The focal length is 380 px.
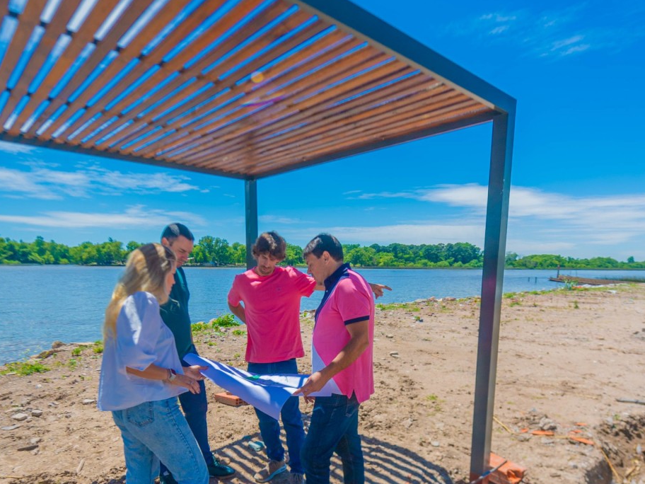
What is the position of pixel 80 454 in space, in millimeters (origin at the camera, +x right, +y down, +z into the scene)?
(-2082, 1824, 3248)

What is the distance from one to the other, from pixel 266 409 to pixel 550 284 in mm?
50925

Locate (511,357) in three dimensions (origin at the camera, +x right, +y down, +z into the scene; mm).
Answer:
(3430, 2096, 6947)

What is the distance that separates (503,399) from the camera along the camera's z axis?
4.79 meters

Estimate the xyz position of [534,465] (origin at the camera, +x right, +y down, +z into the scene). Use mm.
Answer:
(1795, 1897, 3252)

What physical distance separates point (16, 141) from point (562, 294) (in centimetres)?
2444

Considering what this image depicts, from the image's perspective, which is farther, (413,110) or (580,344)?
(580,344)

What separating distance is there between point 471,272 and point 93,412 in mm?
81923

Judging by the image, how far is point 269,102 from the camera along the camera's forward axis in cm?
269

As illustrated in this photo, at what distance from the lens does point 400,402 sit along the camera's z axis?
4535 mm

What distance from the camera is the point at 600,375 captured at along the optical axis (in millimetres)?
5997

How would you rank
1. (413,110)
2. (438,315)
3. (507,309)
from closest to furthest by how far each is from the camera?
(413,110), (438,315), (507,309)

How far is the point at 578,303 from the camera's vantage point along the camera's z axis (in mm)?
16793

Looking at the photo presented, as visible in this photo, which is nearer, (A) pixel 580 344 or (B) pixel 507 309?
(A) pixel 580 344

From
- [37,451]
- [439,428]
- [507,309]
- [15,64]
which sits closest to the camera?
[15,64]

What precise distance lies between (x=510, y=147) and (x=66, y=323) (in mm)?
17015

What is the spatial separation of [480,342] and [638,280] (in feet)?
179

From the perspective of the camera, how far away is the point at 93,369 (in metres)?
5.58

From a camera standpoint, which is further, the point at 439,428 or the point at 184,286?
the point at 439,428

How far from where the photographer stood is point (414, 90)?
2.44 meters

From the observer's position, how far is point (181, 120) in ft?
9.74

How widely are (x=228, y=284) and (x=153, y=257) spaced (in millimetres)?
27850

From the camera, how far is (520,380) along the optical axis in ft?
18.5
